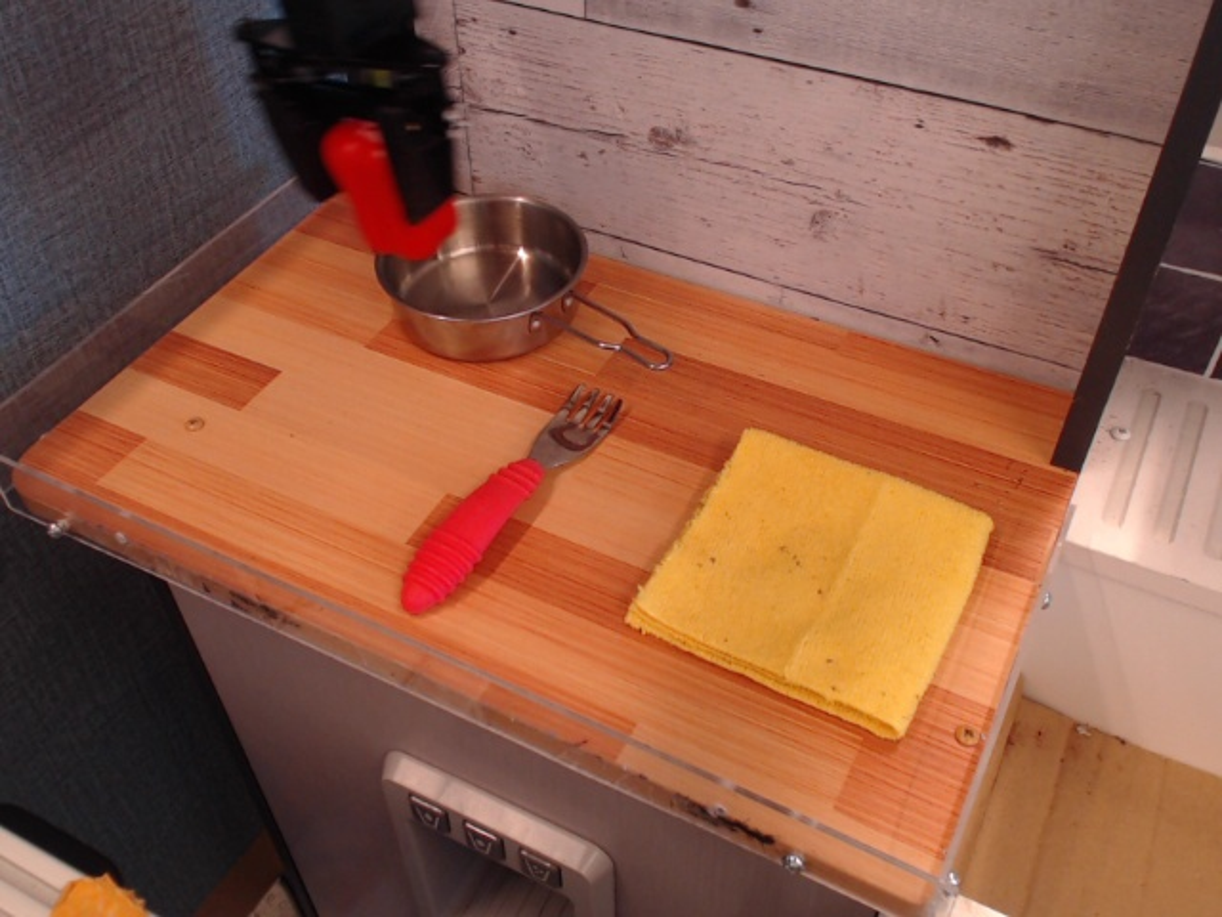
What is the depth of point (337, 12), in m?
0.409
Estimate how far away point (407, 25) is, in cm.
43.4
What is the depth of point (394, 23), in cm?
43.4
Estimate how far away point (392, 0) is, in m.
0.430
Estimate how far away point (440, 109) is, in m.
0.418
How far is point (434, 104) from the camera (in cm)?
41.8
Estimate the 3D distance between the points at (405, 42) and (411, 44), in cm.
0.3
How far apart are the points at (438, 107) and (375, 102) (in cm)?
2.9
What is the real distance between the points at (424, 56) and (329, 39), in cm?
3.6
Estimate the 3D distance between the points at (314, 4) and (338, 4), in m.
0.009
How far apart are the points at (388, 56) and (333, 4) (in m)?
0.025
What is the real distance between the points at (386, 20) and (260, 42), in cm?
5.2
